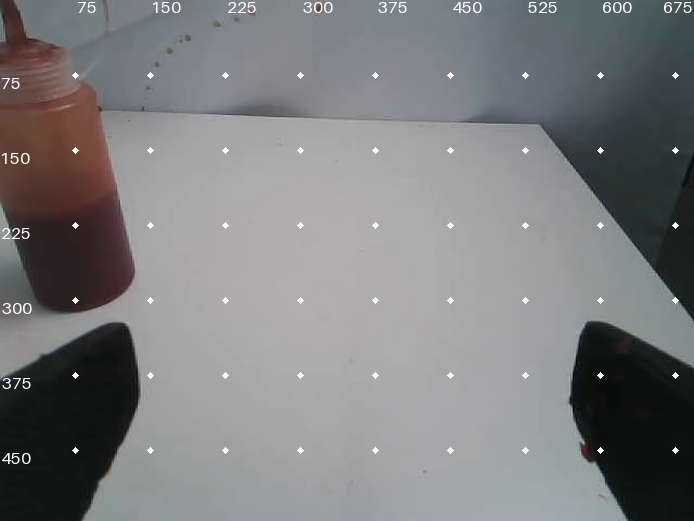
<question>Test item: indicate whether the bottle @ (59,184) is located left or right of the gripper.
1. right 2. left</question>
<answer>2. left</answer>
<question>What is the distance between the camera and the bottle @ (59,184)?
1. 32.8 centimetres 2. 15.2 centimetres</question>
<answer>1. 32.8 centimetres</answer>
